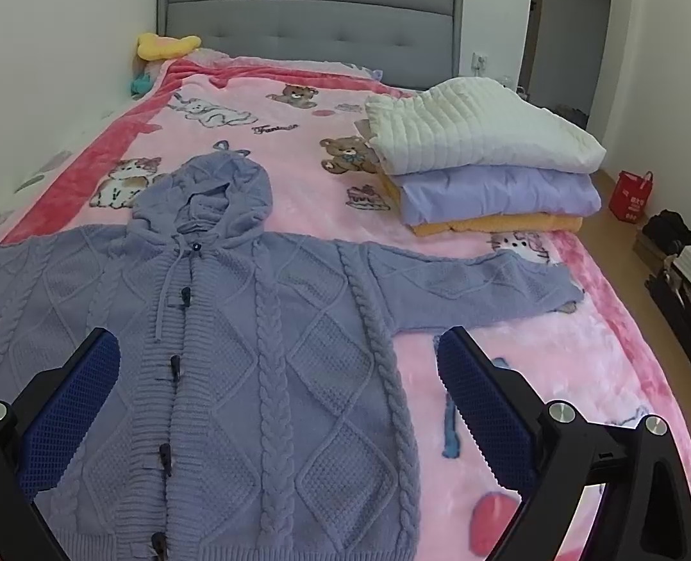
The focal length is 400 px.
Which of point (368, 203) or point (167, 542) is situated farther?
point (368, 203)

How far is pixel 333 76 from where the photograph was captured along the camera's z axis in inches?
58.17

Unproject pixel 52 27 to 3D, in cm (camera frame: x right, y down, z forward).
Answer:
(-86.5, -74.7, 74.9)

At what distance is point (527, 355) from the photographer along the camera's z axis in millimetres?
553

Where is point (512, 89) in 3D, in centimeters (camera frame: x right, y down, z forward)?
(104.2, -107.2, 198.8)

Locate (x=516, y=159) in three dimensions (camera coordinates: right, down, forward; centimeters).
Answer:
(34.3, -22.0, 69.3)

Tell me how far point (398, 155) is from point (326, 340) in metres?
0.355

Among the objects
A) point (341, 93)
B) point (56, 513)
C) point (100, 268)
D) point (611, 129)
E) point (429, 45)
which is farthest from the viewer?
point (611, 129)

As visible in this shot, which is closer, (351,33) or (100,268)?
(100,268)

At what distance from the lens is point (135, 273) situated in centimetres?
54.4

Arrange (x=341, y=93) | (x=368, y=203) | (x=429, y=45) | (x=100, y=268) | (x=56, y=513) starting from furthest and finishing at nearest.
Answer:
(x=429, y=45)
(x=341, y=93)
(x=368, y=203)
(x=100, y=268)
(x=56, y=513)

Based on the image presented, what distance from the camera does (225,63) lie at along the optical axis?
1.397 m

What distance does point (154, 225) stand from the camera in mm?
623

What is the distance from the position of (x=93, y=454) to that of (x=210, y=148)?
82.8 cm

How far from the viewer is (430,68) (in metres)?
1.731

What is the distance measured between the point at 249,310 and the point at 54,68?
104.9 centimetres

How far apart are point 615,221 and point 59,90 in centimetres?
284.2

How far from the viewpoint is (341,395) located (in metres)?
0.445

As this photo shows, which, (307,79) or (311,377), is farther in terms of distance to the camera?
(307,79)

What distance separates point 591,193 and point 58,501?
1.084 metres

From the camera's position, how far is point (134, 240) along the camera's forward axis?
0.571 metres

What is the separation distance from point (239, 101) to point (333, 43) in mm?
697

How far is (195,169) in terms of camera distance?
755mm
